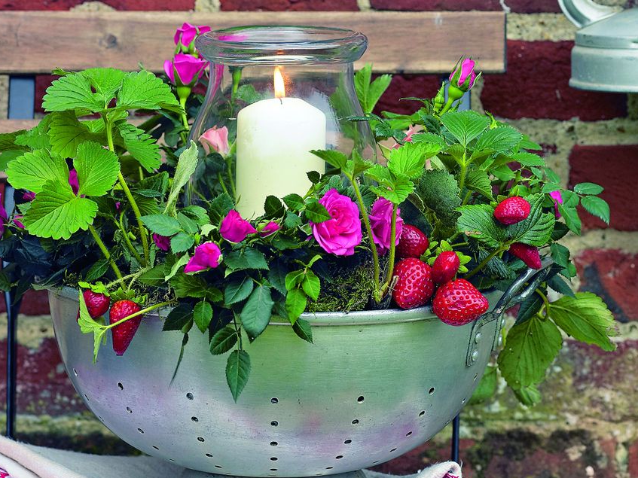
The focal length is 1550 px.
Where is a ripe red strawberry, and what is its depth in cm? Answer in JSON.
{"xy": [459, 302], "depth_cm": 98.2}
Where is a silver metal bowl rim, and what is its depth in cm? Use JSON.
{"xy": [319, 318], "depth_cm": 98.5}
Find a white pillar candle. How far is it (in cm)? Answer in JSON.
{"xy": [276, 147], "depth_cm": 105.8}
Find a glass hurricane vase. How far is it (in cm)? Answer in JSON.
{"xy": [274, 111], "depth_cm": 106.3}
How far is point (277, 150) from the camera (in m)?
1.058
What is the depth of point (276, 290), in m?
0.982
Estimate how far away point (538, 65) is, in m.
1.377
